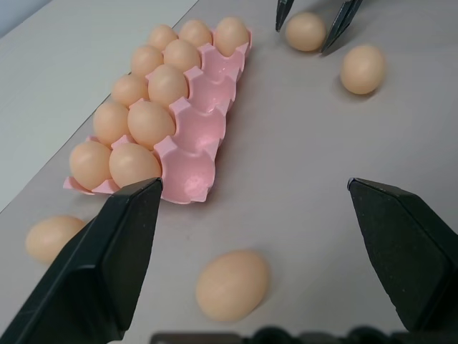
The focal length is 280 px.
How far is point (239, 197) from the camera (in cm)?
22.8
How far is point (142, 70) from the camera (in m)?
0.300
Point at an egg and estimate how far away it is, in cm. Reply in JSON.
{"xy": [233, 284], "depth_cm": 16.1}
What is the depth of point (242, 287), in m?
0.162
